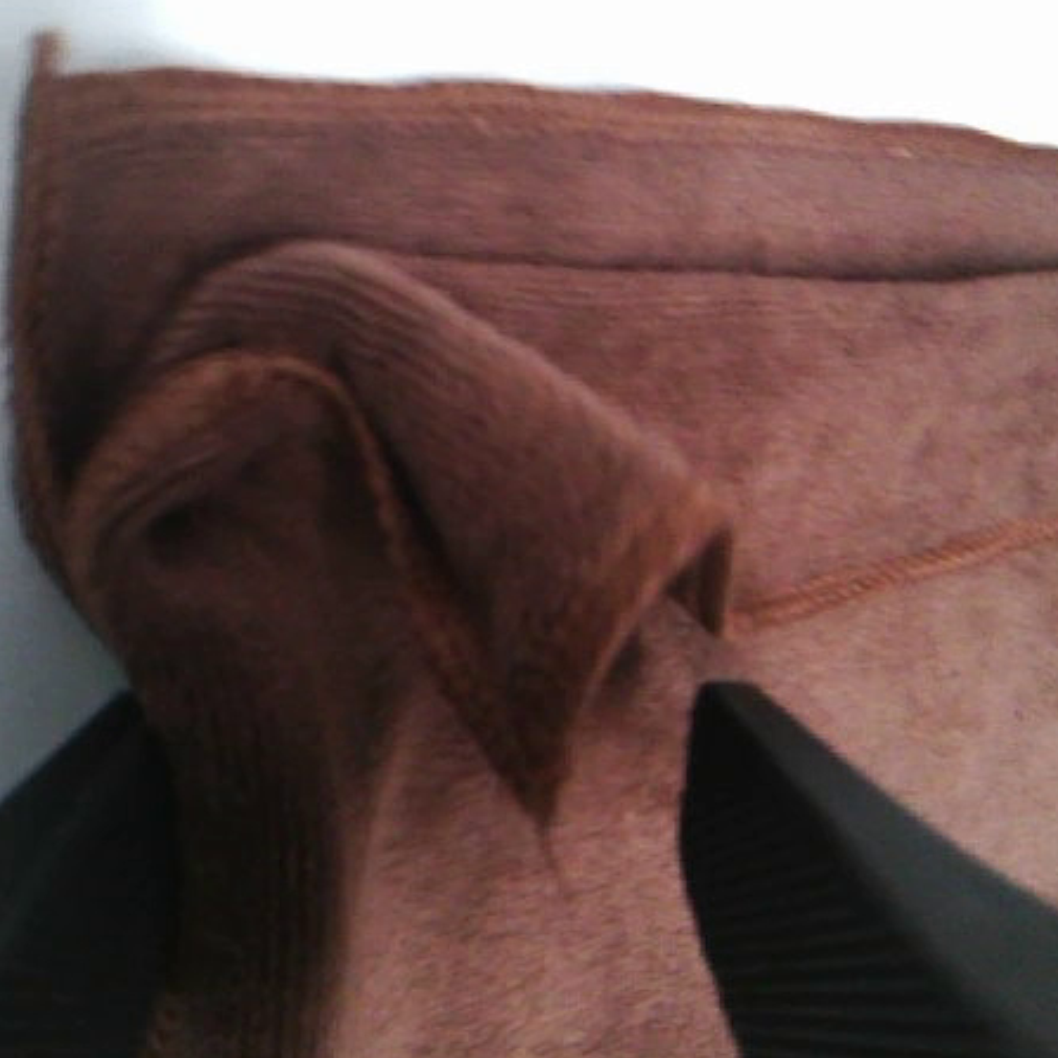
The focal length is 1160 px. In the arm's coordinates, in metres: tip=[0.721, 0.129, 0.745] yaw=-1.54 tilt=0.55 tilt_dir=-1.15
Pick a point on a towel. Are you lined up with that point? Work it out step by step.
Towel: at (455, 521)
Where the gripper would land: (395, 751)
Gap right in the image ~ 0.002 m
Gap up in the image ~ 0.027 m
Image right, in the arm's axes = (cos(yaw), sin(yaw)) = (cos(-1.54), sin(-1.54)) = (0.031, -1.000)
Image up, in the arm's axes = (-sin(yaw), cos(yaw)) = (1.000, 0.031)
Move = gap right * image right + gap up * image up = 0.002 * (0.031, -1.000) + 0.027 * (1.000, 0.031) = (0.027, -0.001) m
Target = tip + move = (0.721, 0.129) + (0.027, -0.001) = (0.748, 0.128) m
Distance to move = sqrt(0.027**2 + (-0.001)**2) = 0.027 m
Lined up (within 0.02 m)? 0.027 >= 0.02, so no
